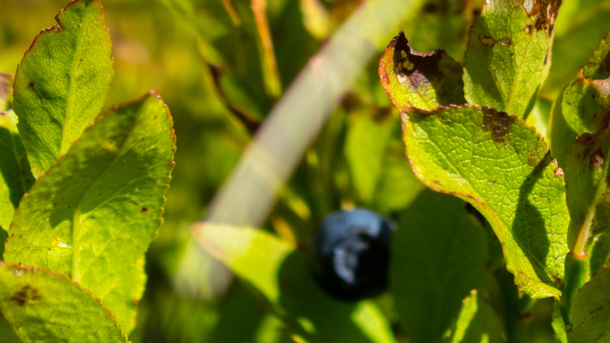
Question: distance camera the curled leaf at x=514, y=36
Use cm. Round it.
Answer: 7

